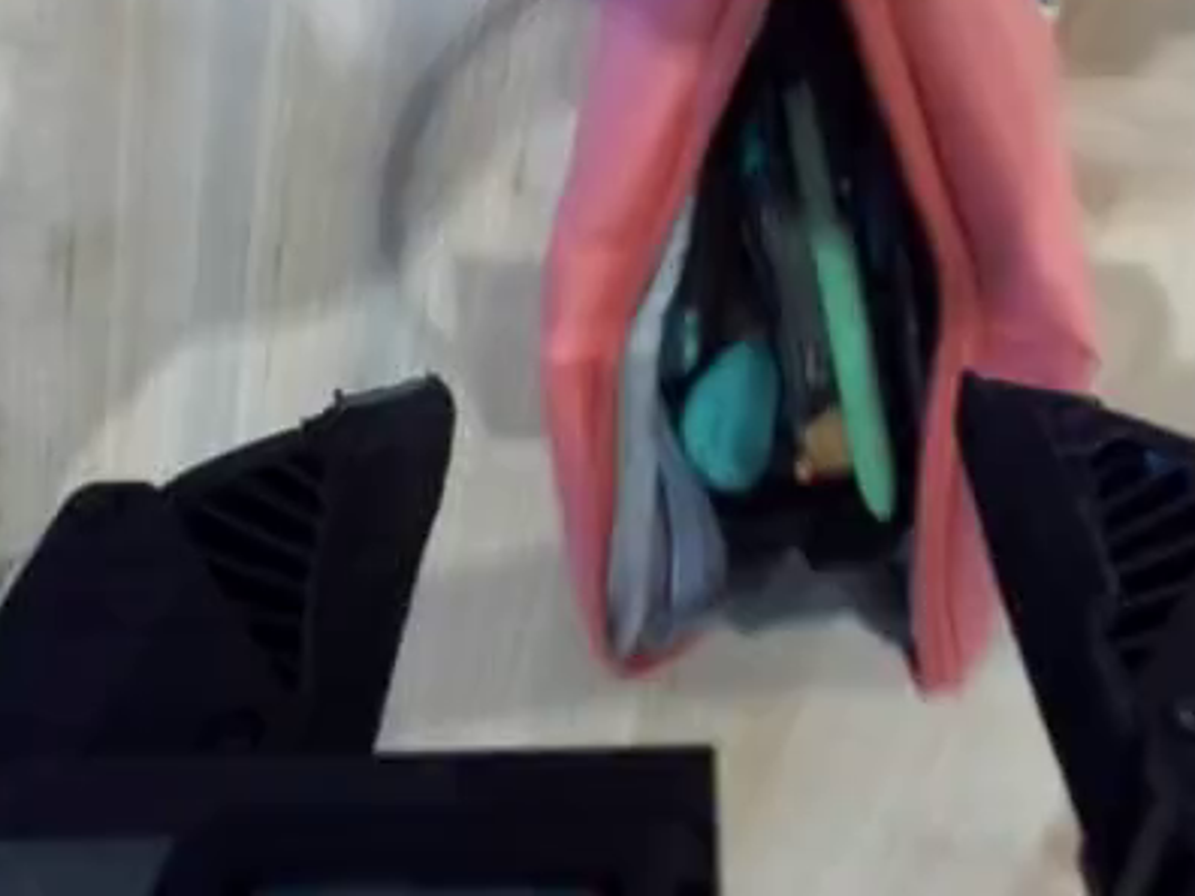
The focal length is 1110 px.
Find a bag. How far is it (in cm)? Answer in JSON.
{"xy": [816, 236], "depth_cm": 24.9}
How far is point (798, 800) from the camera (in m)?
0.364
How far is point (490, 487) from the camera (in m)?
0.331
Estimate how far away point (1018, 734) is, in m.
0.341
